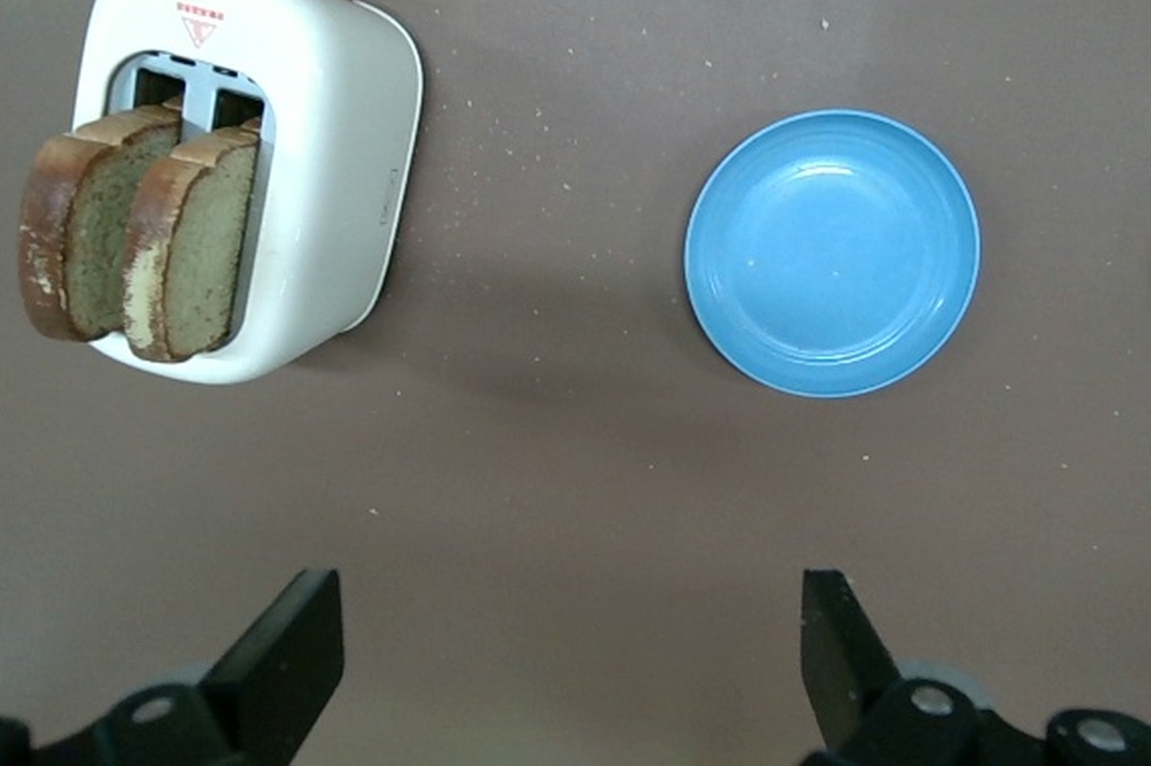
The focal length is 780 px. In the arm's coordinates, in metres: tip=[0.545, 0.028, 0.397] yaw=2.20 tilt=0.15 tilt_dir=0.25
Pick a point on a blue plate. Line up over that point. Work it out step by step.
Blue plate: pixel (833, 232)
Spot straight below the gripper: (640, 248)
Gap right in the picture ≈ 0.134 m
Gap up in the picture ≈ 0.011 m
Picture right, in the arm's axes = (cos(yaw), sin(yaw)) = (cos(2.20), sin(2.20)) = (-0.589, 0.808)
Picture up, in the arm's axes = (-sin(yaw), cos(yaw)) = (-0.808, -0.589)
Move = gap right × picture right + gap up × picture up = 0.134 × (-0.589, 0.808) + 0.011 × (-0.808, -0.589) = (-0.088, 0.102) m
New position = tip + move = (0.545, 0.028) + (-0.088, 0.102) = (0.457, 0.130) m
Length of the move = √((-0.088)² + 0.102²) = 0.135 m
Lined up to begin with (within 0.02 m)? 0.135 ≥ 0.02, so no
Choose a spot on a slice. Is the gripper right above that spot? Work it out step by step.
Slice: pixel (85, 172)
Spot straight below the gripper: (640, 248)
Gap right in the picture ≈ -0.230 m
Gap up in the picture ≈ 0.077 m
Picture right, in the arm's axes = (cos(yaw), sin(yaw)) = (cos(2.20), sin(2.20)) = (-0.589, 0.808)
Picture up, in the arm's axes = (-sin(yaw), cos(yaw)) = (-0.808, -0.589)
Move = gap right × picture right + gap up × picture up = -0.230 × (-0.589, 0.808) + 0.077 × (-0.808, -0.589) = (0.073, -0.231) m
New position = tip + move = (0.545, 0.028) + (0.073, -0.231) = (0.618, -0.203) m
Length of the move = √(0.073² + (-0.231)²) = 0.242 m
Lined up (within 0.02 m)? 0.242 ≥ 0.02, so no
